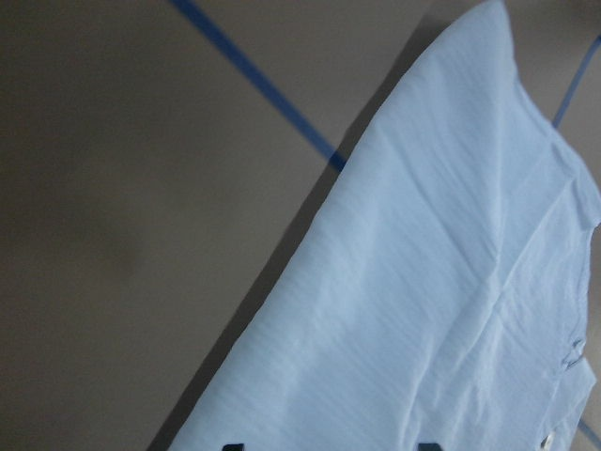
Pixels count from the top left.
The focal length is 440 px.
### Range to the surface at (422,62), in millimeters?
Approx. 315 millimeters

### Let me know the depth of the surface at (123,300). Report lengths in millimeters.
Approx. 212 millimeters

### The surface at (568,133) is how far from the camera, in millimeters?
Approx. 425 millimeters

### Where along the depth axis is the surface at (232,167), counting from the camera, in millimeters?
Approx. 240 millimeters

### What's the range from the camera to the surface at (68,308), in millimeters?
Approx. 199 millimeters

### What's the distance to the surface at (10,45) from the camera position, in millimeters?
Approx. 184 millimeters

